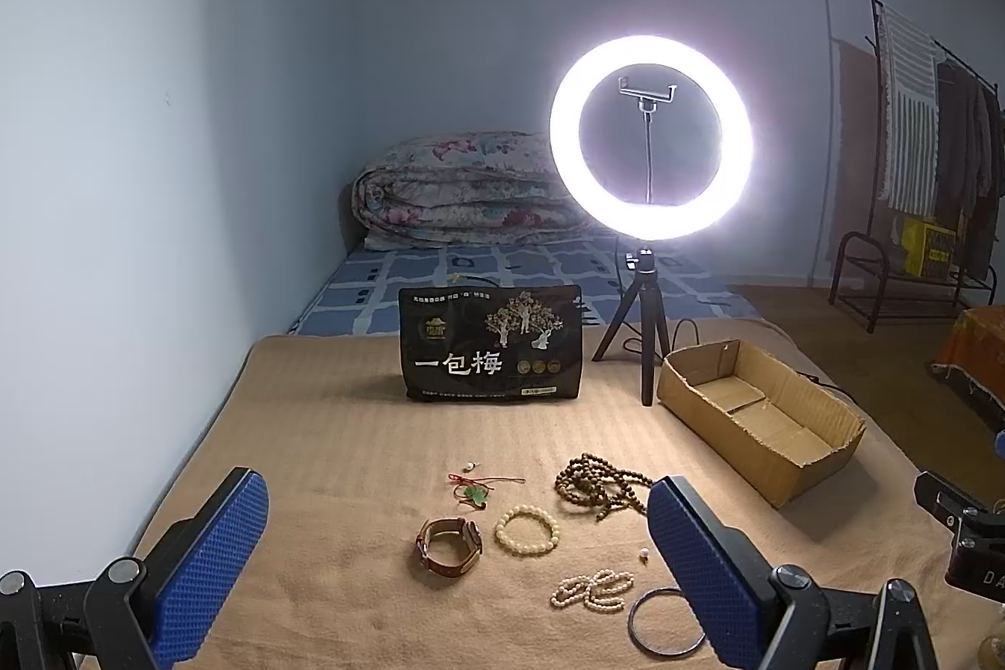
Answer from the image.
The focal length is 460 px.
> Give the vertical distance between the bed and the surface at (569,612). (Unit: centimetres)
0 cm
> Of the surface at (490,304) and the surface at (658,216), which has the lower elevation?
the surface at (490,304)
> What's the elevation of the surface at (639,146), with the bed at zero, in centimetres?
33 cm
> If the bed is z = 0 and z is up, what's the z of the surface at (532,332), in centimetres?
9 cm
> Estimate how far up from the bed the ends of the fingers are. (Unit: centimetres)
25 cm
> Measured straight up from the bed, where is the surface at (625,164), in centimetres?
30 cm
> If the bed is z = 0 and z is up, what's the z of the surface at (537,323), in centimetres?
10 cm
